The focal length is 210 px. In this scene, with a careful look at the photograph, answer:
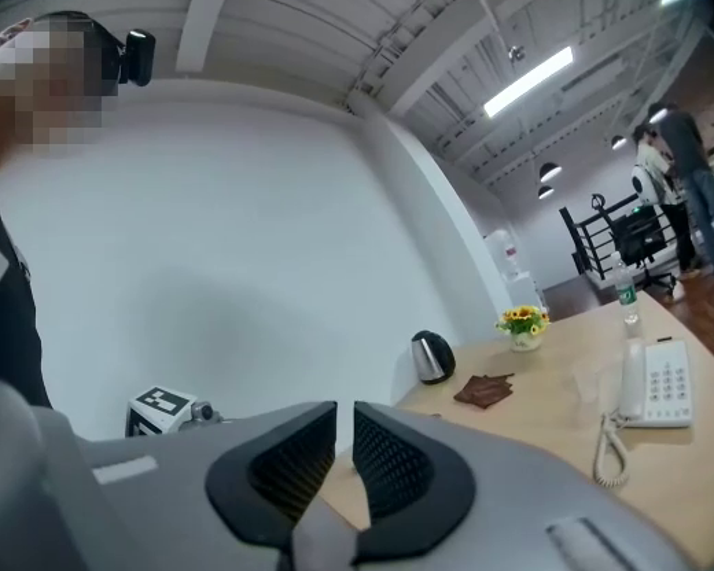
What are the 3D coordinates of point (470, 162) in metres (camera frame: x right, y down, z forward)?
(2.331, -2.556, 3.721)

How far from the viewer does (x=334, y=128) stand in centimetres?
141.0

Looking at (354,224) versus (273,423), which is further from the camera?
(354,224)

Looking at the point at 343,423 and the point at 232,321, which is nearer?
the point at 232,321

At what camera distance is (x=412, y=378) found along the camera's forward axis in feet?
2.919

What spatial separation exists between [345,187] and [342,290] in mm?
662

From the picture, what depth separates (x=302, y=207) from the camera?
0.899 metres

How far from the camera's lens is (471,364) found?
31.50 inches

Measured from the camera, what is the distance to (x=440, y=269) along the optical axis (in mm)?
1369

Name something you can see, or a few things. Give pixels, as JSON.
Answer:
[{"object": "cup", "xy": [586, 380]}]

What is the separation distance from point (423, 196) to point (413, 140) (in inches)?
28.05

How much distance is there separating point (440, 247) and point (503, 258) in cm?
82.7

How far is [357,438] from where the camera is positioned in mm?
92

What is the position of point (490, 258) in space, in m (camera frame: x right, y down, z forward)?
(1.081, -0.230, 1.530)

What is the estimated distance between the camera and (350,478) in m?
0.426

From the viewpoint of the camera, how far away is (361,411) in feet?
0.300

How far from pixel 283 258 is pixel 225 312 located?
0.942ft

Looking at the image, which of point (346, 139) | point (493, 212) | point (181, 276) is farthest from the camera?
point (493, 212)
